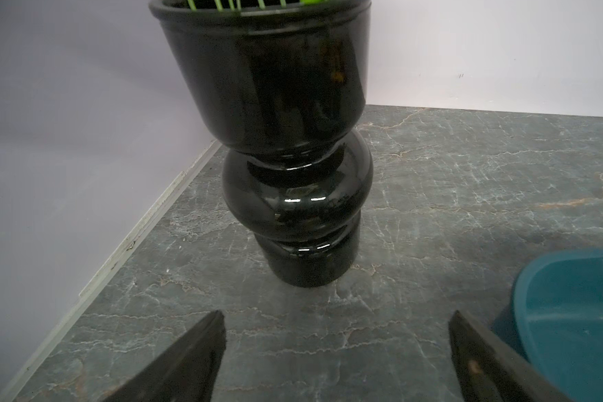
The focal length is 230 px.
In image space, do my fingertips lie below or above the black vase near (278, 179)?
The fingertips appear below the black vase near (278, 179) in the picture.

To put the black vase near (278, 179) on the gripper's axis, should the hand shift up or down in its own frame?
You'd move up.

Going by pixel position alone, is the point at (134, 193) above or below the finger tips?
The point at (134, 193) appears above the finger tips in the shot.

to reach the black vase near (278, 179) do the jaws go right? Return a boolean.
false

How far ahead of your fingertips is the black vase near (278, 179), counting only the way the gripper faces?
About 64 mm along the axis.

